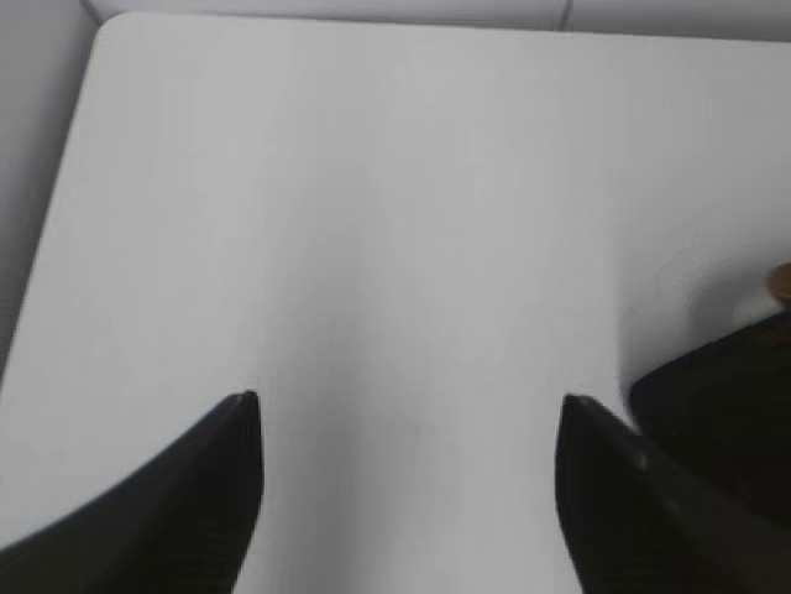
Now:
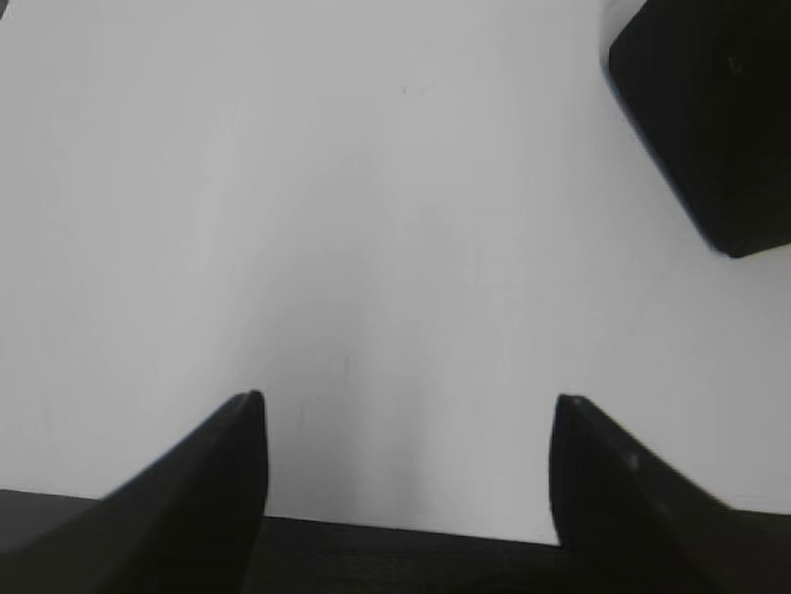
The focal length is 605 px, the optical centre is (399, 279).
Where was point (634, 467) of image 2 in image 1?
on the gripper
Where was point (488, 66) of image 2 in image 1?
[446, 415]
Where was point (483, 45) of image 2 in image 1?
[440, 386]
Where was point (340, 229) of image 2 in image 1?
out of view
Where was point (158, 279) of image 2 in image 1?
out of view
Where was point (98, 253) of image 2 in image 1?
out of view
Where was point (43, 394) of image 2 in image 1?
out of view
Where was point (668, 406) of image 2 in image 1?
out of view
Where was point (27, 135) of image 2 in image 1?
out of view
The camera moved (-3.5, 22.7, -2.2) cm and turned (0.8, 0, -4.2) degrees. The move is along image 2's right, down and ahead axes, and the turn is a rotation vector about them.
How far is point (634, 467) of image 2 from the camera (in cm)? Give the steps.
Match in image 1: it moves with the camera, so can't triangulate
Depth by eye ~ 8.9 cm
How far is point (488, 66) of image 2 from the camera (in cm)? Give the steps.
Match in image 1: (446, 415)
Lens distortion: small
Without the rotation = (446, 415) rotated by (-0.8, 0, 4.2) degrees = (436, 427)
Shift in y = 427 - 66 = 361 px
Pixels from centre = 427 - 279 = 148 px
Depth = (focal length * move down - pixels from centre * move ahead) / shift = (605 * 22.7 - 148 * (-2.2)) / 361 = (13733.5 - (-325.6)) / 361 = 14059.1 / 361 = 38.9 cm
